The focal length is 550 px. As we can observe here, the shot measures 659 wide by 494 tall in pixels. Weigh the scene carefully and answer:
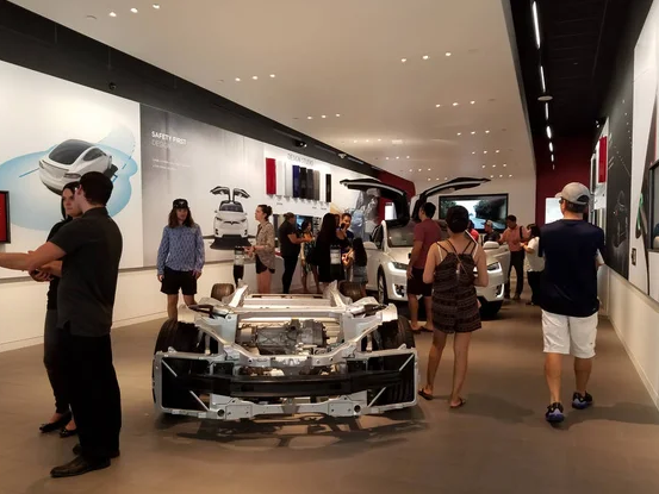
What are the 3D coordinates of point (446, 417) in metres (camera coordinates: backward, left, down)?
(-3.87, -0.83, 1.21)

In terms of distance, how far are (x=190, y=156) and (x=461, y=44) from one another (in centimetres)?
493

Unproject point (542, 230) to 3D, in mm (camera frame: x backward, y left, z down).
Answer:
(-3979, -1558, -122)

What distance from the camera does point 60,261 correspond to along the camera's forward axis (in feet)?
10.6

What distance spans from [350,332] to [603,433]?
5.85ft

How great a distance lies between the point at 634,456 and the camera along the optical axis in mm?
3192

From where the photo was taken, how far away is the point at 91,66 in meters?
7.33

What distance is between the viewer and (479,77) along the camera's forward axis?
793 centimetres

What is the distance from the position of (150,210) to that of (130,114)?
142 cm

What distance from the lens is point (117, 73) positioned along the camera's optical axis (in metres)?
7.81

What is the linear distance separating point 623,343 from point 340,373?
14.3 ft

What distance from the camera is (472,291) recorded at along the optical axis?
4.04 m

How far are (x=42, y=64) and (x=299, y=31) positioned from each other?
313 cm

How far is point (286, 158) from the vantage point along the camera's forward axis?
1289 centimetres

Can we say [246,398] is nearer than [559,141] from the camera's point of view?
Yes

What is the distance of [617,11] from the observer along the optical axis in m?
7.42

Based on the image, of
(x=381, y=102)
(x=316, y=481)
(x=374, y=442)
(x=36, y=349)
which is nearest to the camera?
(x=316, y=481)

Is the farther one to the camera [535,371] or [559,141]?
[559,141]

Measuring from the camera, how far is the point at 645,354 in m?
4.75

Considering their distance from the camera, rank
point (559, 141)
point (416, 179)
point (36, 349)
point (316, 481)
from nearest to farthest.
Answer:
point (316, 481), point (36, 349), point (559, 141), point (416, 179)

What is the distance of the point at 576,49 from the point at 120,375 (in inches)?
342

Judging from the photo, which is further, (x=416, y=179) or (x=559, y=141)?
(x=416, y=179)

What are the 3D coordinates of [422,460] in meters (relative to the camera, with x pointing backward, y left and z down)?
(-3.13, -0.53, 1.22)
